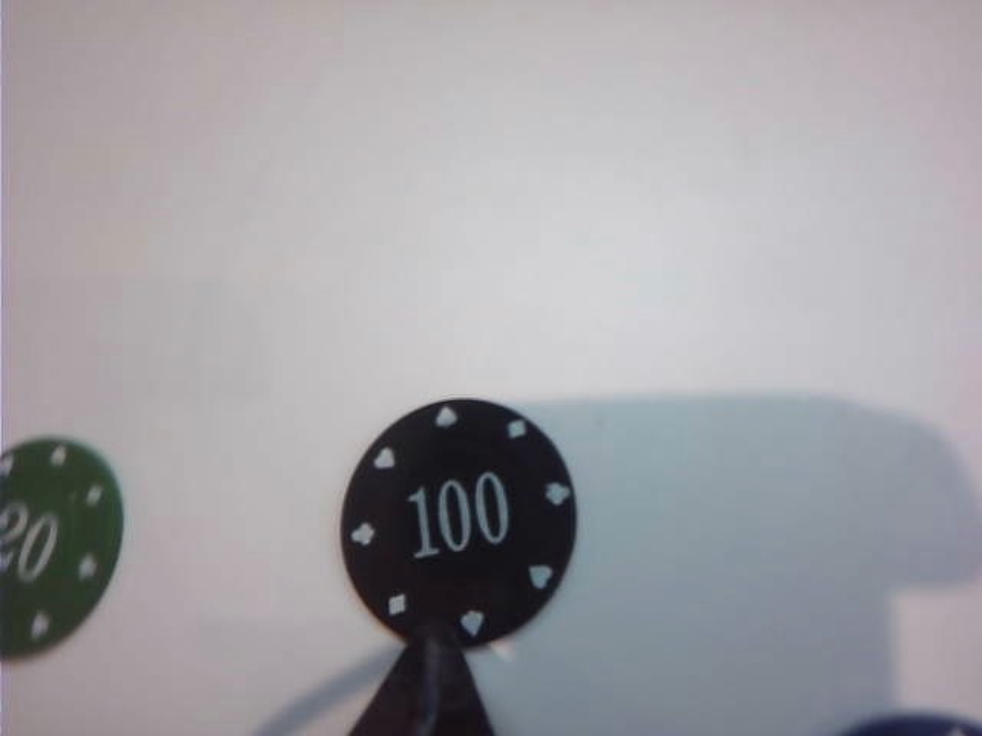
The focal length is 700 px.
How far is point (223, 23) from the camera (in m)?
0.16
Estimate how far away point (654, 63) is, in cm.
12.8
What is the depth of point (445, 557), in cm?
10.8
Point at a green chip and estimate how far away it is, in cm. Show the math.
Location: (48, 546)
Edge pixels: (62, 439), (62, 641)
Span in the image = 641 − 439 = 202 px
Physical span ≈ 3.7 cm
Distance = focal length × physical span / span in the image = 700 × 3.7 / 202 = 12.8 cm
